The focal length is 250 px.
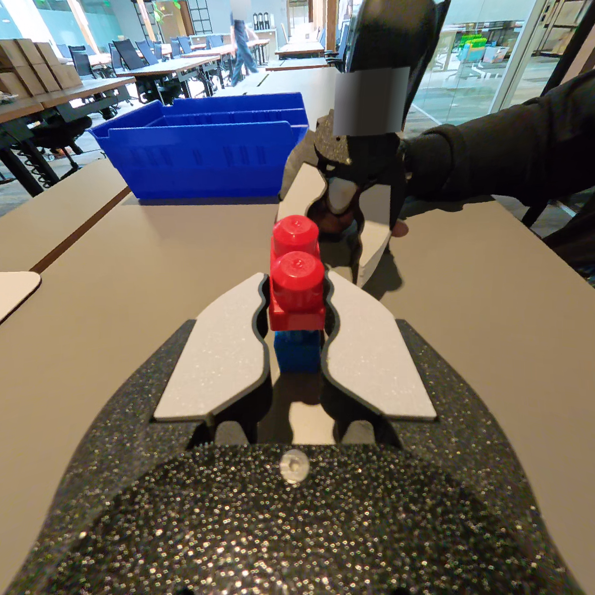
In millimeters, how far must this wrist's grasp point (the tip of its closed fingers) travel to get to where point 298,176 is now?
114

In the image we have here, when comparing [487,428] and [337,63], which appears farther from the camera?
[337,63]

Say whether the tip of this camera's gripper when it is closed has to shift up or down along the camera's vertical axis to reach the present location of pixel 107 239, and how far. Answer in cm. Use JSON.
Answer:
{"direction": "up", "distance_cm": 6.9}

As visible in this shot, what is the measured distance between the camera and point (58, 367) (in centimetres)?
20.6

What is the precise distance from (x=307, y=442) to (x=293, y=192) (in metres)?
0.186

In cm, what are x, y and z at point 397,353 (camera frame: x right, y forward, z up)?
(3.3, 8.2, -1.8)

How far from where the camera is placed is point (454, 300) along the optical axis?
23.3cm

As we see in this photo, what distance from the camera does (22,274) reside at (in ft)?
0.946

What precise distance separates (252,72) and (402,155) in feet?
19.519

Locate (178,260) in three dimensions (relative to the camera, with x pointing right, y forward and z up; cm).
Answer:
(-14.2, 29.8, 4.4)

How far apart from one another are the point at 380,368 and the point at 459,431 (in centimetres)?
2.4

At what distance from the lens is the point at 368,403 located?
6.6 centimetres

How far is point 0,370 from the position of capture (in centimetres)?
20.7

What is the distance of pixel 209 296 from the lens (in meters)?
0.254

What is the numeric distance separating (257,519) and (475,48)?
4927 mm

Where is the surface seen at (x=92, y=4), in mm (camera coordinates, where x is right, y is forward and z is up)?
(-3843, 4680, 5493)

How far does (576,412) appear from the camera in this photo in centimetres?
16.2

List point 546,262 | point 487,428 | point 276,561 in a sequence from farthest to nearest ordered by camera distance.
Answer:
point 546,262 > point 487,428 > point 276,561

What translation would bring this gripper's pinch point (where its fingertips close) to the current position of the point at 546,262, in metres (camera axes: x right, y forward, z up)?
(0.260, 0.116, 0.027)

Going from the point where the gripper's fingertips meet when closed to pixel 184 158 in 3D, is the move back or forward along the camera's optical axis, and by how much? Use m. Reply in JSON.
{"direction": "forward", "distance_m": 0.213}

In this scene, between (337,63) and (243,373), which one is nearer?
(243,373)

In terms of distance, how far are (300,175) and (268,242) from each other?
4.53 inches

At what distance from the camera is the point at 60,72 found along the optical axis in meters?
1.898

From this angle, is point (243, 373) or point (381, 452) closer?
point (381, 452)

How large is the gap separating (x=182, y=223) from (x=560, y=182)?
522 millimetres

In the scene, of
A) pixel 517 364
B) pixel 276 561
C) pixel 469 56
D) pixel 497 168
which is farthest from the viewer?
pixel 469 56

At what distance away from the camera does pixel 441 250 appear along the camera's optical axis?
284mm
